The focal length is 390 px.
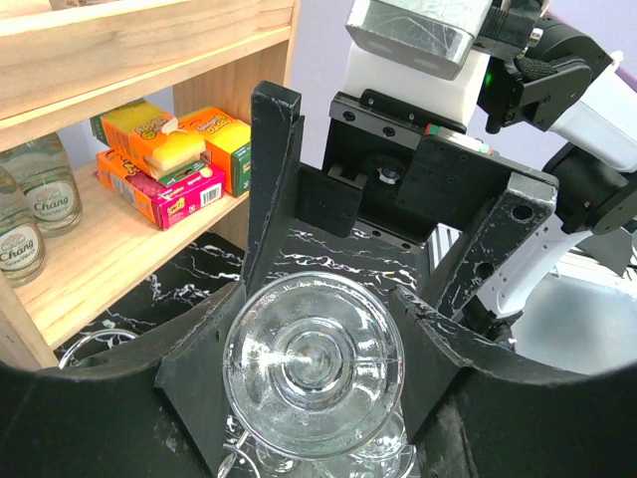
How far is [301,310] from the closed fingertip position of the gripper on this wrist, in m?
0.03

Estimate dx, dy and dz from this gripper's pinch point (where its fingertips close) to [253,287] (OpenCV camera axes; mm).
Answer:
(-34, 5, 58)

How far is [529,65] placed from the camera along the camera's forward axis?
0.23 metres

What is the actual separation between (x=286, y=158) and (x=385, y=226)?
0.09 m

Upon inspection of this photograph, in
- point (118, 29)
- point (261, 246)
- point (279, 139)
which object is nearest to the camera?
point (279, 139)

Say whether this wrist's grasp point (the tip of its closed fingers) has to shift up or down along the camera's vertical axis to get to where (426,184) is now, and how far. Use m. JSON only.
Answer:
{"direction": "up", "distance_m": 0.047}

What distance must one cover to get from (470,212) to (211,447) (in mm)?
150

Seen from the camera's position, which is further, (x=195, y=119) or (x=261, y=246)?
(x=195, y=119)

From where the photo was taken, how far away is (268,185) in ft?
0.63

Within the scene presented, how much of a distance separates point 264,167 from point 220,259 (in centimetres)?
58.8

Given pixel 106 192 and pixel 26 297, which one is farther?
pixel 106 192

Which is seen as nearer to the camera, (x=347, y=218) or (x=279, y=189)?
(x=279, y=189)

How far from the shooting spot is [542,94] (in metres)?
0.23

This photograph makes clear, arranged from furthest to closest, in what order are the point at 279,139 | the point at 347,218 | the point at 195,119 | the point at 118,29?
1. the point at 195,119
2. the point at 118,29
3. the point at 347,218
4. the point at 279,139

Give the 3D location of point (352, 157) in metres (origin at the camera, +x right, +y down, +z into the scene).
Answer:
(0.018, -0.046, 0.210)

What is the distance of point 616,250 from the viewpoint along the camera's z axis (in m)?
0.95

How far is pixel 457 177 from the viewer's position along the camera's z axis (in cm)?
17.5

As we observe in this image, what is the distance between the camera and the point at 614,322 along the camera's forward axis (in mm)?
841

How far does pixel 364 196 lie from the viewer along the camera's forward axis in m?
0.23

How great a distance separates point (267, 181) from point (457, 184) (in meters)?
0.09

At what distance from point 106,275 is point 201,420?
1.314 feet

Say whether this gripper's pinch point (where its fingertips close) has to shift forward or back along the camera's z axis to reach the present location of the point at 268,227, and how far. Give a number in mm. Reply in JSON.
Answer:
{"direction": "forward", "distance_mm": 48}

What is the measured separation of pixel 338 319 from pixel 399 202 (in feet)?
0.32

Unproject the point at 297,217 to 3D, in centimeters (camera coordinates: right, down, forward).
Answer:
(-1.5, -1.6, 25.0)

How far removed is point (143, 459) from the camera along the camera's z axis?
0.215 ft

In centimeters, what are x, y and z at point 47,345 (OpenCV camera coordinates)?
(-26.0, 9.8, 36.6)

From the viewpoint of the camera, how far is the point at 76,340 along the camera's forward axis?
1.928 feet
